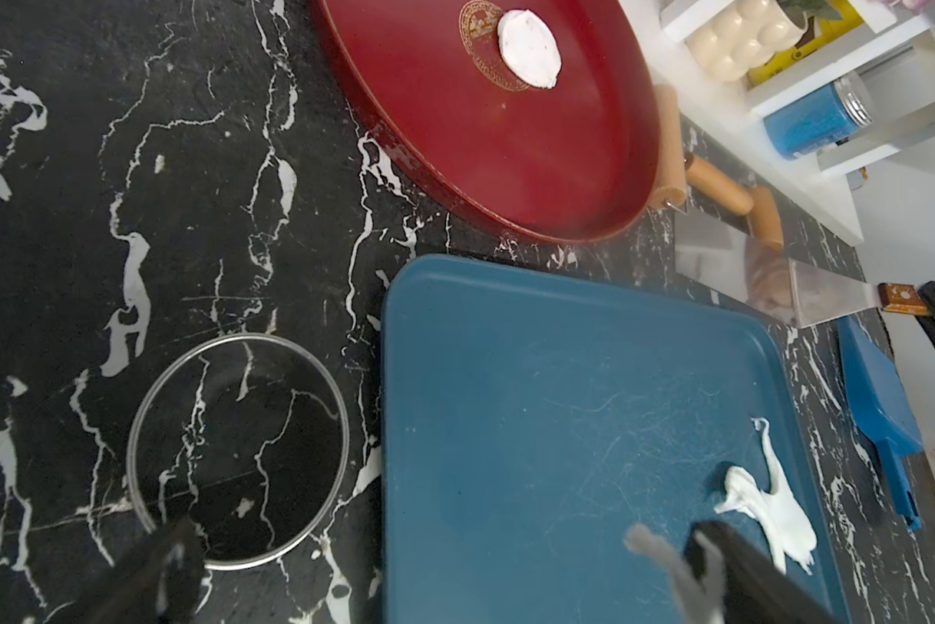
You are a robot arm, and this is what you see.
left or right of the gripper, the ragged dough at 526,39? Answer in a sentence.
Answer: Measured against the claw, the ragged dough at 526,39 lies right.
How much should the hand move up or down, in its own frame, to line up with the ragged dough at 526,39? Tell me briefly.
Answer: It's 2.0 inches up in the gripper's frame.
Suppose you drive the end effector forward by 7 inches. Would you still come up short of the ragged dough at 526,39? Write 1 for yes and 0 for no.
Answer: 1
